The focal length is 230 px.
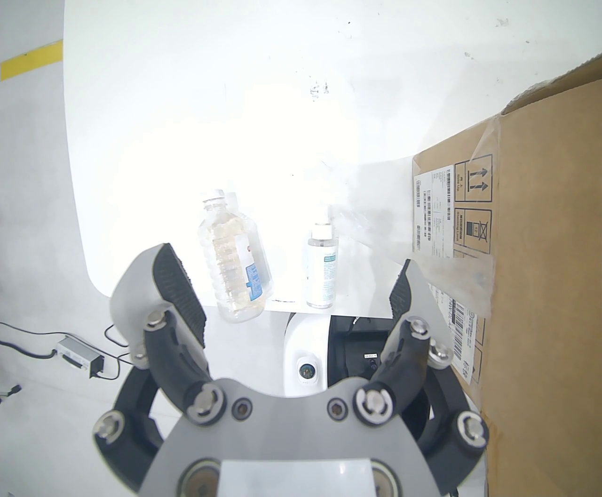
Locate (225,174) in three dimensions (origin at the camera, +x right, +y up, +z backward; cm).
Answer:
(-10.0, 11.3, -32.9)

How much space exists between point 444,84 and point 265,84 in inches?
9.10

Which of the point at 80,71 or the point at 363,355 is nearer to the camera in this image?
the point at 80,71

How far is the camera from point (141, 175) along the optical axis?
1.143ft

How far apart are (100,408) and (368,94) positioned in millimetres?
2107

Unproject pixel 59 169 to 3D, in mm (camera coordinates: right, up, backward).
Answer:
(-1229, 433, -1093)

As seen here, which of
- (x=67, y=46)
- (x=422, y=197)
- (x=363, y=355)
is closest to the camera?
(x=422, y=197)

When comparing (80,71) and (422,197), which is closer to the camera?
(422,197)

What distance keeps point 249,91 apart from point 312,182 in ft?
0.50

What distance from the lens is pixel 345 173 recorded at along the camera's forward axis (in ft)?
1.00

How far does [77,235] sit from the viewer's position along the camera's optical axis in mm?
1137

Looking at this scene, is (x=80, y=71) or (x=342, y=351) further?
(x=342, y=351)

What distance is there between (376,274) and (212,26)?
1.366 ft

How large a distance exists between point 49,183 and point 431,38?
1722 millimetres

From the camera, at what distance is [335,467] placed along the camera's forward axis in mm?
44

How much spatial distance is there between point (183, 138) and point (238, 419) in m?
0.38

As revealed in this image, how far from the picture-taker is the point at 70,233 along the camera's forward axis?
114.7 cm

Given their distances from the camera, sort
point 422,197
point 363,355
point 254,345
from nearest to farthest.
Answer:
point 422,197 < point 363,355 < point 254,345

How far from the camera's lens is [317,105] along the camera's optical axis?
11.52 inches

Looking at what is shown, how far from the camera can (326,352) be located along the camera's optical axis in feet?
2.21

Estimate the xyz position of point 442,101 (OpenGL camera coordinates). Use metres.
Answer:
(0.190, 0.191, -0.272)

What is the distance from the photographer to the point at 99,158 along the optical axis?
0.35m

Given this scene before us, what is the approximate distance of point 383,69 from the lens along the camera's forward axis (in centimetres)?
27.3
